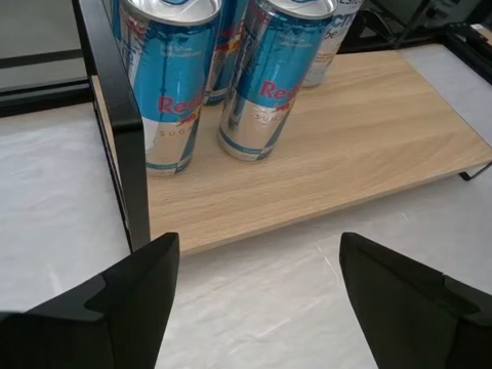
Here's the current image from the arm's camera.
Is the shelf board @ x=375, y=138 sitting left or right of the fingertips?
right
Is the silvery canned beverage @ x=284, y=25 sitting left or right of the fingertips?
right
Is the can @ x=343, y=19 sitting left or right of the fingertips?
right
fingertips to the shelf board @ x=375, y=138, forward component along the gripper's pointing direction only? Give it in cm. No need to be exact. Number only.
24
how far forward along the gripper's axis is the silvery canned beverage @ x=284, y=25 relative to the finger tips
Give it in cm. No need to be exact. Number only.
11
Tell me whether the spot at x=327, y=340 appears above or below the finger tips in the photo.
below
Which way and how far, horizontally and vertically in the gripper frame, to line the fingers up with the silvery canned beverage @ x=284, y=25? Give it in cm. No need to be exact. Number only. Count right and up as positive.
[2, 8]
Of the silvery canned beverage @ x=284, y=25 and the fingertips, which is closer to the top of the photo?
the silvery canned beverage @ x=284, y=25
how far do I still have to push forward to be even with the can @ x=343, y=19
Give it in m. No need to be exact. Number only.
0.23
